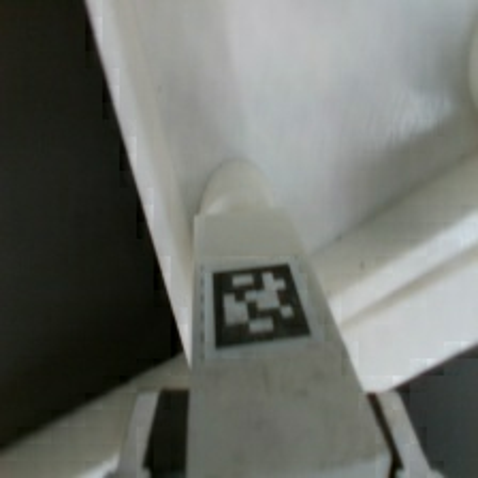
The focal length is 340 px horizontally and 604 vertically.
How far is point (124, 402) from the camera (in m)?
0.15
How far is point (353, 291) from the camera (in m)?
0.12
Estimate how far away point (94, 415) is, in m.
0.16
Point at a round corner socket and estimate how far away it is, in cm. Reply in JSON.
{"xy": [235, 184], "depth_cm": 12.5}
